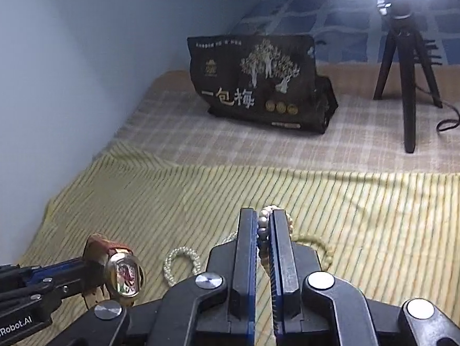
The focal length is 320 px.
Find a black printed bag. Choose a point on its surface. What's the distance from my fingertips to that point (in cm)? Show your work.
Where the fingertips would meet: pixel (258, 221), depth ≈ 12.9 cm
Black printed bag: pixel (258, 78), depth ≈ 48.3 cm
Forward = object depth - fingertip depth = 48.3 - 12.9 = 35.4 cm
Right of the fingertips ≈ 0.1 cm
Down from the fingertips ≈ -11.8 cm
Straight-line distance = sqrt(forward^2 + right^2 + down^2) = sqrt(35.4^2 + 0.1^2 + (-11.8)^2) = 37.3 cm
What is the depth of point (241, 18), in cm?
104.8
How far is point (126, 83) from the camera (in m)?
0.66
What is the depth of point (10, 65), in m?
0.41
